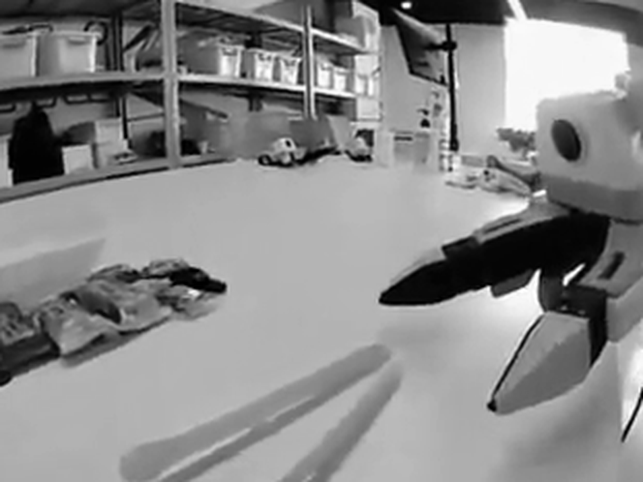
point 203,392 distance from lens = 193 mm.
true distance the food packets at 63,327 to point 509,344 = 277 mm.
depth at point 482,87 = 5223 mm.
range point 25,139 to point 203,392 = 3190 mm.
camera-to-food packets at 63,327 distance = 220 mm.
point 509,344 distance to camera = 257 mm.
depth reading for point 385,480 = 143 mm.
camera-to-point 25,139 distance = 2535 mm.
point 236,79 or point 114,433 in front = Point 114,433.
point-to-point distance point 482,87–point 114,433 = 5937 mm.
